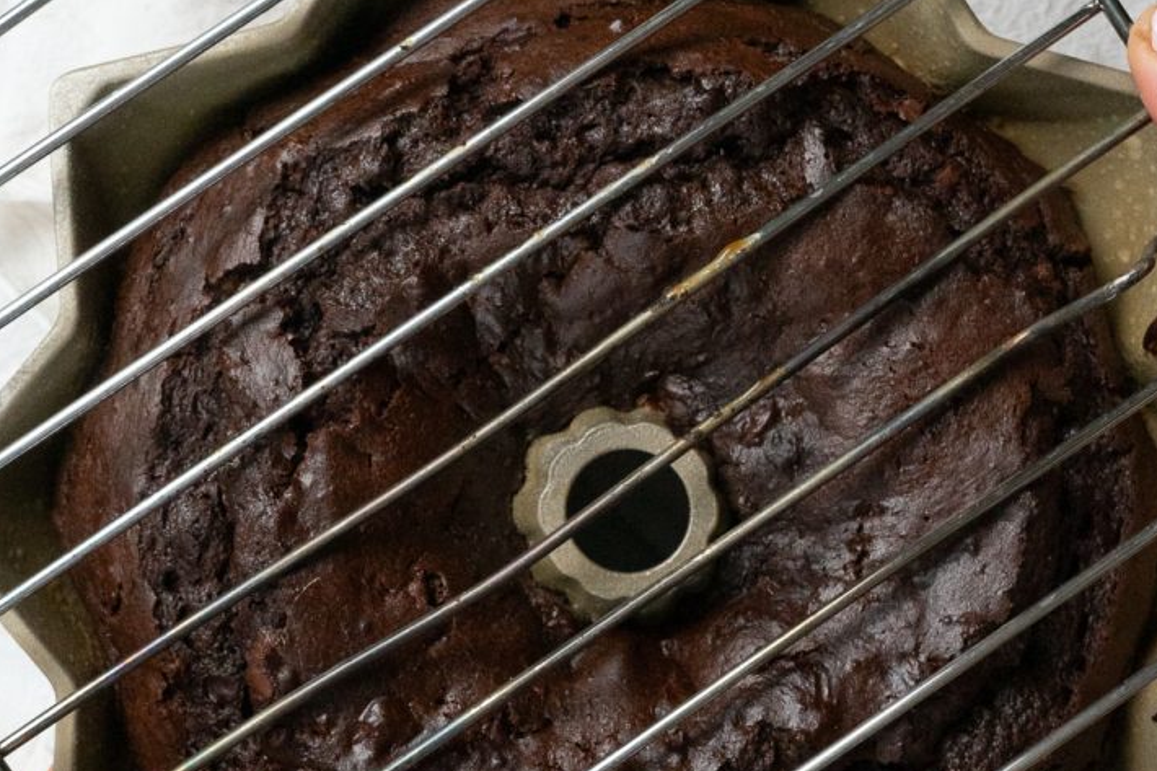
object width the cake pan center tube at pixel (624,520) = 1.6 inches.
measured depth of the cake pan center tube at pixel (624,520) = 20.0 inches.
